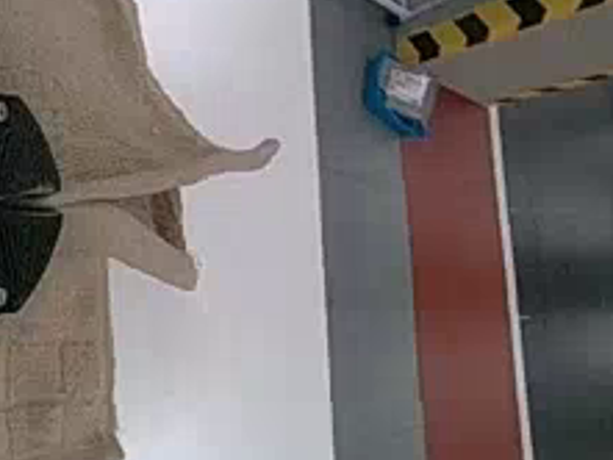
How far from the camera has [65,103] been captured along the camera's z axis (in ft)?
1.044

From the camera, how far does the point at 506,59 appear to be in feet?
7.842

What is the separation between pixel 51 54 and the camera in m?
0.317

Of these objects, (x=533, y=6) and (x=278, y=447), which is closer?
(x=278, y=447)

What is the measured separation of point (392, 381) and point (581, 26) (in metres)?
1.390

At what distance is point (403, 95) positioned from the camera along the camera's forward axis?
6.928 ft

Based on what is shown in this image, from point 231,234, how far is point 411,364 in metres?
1.847

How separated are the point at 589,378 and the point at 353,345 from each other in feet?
7.469

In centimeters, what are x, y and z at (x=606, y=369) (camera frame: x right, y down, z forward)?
(183.0, 85.6, 388.0)

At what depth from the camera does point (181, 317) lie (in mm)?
394

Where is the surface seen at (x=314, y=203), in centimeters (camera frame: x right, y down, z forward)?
(0.6, -2.3, 51.3)

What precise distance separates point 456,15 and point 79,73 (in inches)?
81.36

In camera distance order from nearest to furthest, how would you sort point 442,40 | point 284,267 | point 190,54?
point 190,54 → point 284,267 → point 442,40

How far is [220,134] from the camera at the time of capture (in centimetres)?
44.0

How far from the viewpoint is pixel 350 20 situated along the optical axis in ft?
6.999

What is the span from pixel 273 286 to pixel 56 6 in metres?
0.248

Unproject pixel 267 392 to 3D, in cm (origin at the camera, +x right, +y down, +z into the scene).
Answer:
(-3.0, 11.9, 44.8)

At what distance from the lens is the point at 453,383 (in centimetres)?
238.4

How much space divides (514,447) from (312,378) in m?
2.538

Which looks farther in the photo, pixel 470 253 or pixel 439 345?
pixel 470 253

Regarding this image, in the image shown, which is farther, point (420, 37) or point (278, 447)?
point (420, 37)

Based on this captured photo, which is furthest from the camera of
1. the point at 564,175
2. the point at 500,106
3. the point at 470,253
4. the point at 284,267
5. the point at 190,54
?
the point at 564,175

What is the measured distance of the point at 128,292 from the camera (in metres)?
0.366
